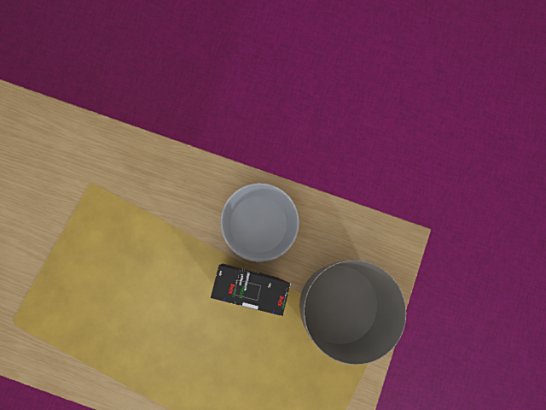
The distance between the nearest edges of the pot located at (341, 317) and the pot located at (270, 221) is 6.4 centimeters.
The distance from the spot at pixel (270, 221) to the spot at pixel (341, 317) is 22.8 centimeters.
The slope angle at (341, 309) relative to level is 0 degrees.
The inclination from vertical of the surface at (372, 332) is 9 degrees.
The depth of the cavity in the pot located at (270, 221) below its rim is 5.8 centimeters.
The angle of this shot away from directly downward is 7 degrees.
